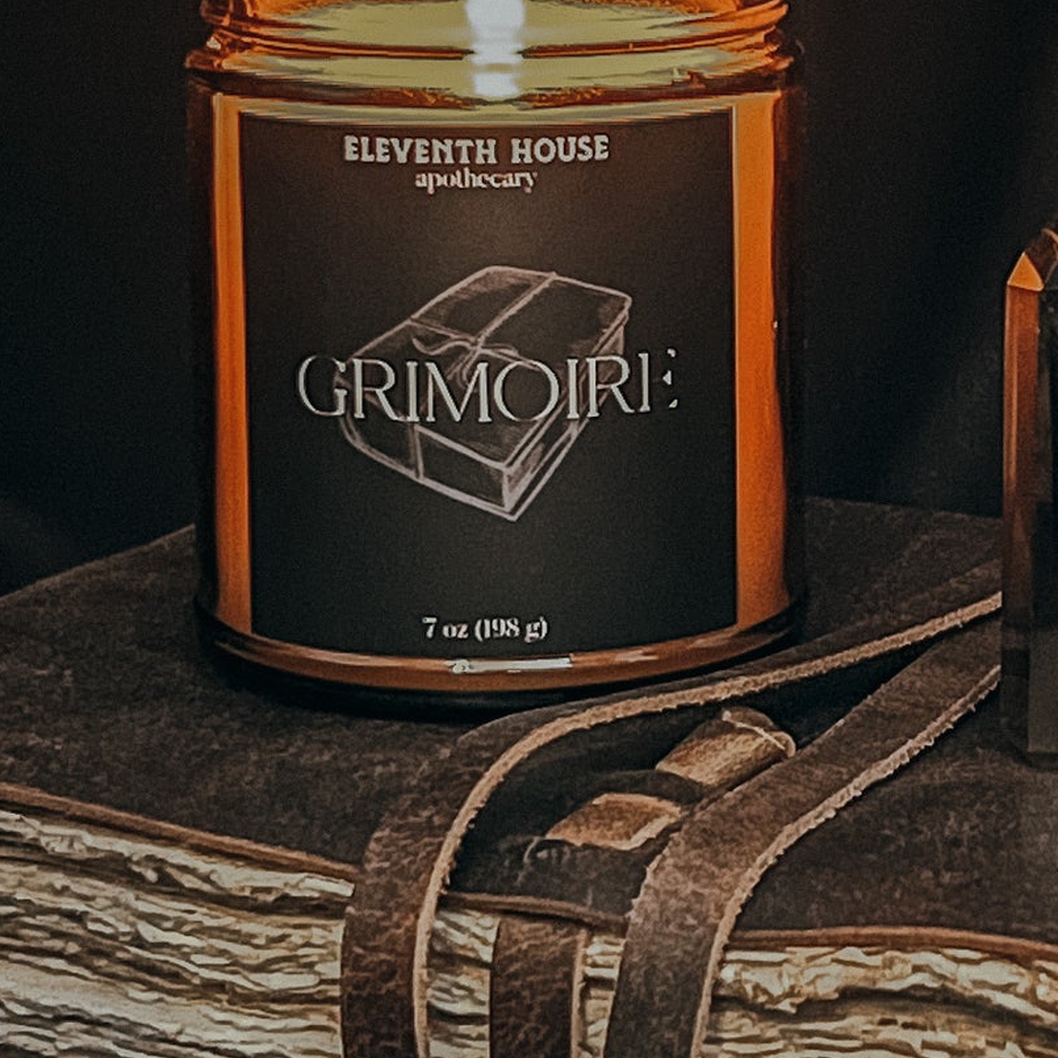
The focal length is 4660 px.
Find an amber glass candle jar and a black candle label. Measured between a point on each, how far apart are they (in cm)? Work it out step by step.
Amber glass candle jar: pixel (493, 281), depth: about 54.0 cm
Black candle label: pixel (490, 385), depth: about 53.9 cm
Offset in the image plane: about 1.2 cm
Depth offset = 54.0 - 53.9 = 0.1 cm
Straight-line distance = sqrt(offset in the image plane^2 + depth offset^2) = sqrt(1.2^2 + 0.1^2) = 1.2 cm
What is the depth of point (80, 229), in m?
0.713
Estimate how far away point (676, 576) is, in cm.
55.3
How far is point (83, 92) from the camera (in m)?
0.709
